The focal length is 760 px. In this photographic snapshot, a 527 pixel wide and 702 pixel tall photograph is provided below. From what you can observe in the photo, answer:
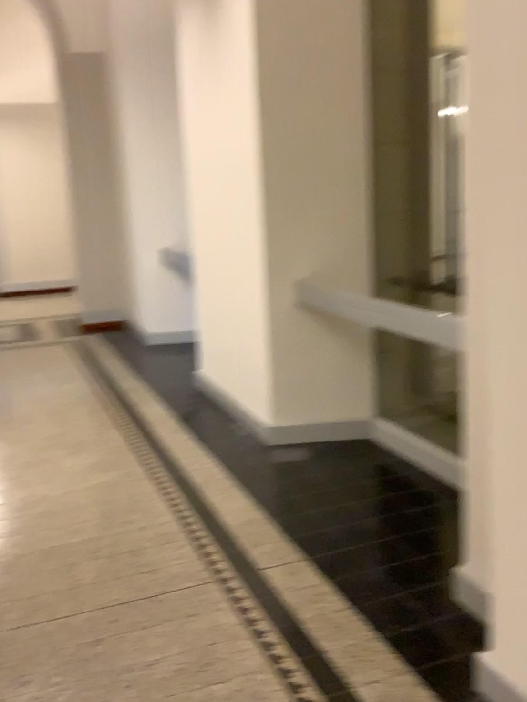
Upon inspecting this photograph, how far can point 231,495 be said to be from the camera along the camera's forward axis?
3.76 m

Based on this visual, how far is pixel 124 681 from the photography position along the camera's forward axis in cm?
238

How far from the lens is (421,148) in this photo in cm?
427

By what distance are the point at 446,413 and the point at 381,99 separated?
5.96 feet

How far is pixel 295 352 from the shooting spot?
442cm

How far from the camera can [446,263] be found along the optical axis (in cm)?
404

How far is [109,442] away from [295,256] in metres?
1.57

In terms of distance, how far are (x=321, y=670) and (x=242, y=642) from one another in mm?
304

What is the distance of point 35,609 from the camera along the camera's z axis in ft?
9.29

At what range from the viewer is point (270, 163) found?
4.18 m

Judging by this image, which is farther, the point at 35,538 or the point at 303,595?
the point at 35,538

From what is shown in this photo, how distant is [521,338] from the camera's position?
1919 millimetres

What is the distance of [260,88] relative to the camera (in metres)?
4.11

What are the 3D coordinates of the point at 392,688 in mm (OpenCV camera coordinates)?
(381, 997, 2273)

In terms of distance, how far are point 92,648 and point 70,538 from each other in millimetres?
887

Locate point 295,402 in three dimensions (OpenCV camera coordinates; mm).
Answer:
(192, 304, 4509)

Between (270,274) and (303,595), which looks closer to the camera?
(303,595)

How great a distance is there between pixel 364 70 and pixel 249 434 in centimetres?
219

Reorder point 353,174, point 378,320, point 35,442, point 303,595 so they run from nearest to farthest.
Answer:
point 303,595 → point 378,320 → point 353,174 → point 35,442

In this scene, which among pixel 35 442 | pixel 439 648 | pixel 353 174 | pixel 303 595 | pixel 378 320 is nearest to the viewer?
pixel 439 648

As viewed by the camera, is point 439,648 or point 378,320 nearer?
point 439,648

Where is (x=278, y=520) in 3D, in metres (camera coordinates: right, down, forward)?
(0.07, 0.76, 3.46)

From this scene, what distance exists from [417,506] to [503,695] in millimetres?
1363
